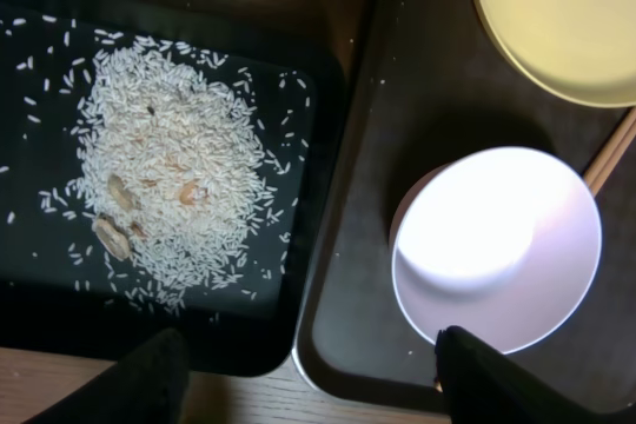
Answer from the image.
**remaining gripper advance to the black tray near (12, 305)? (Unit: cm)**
about 11.3cm

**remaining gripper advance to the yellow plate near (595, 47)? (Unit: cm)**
about 18.3cm

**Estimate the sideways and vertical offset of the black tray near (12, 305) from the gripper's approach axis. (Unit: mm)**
left by 182mm; down by 82mm

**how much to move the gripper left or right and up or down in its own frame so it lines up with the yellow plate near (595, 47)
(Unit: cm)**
right by 17.6cm; up by 6.1cm

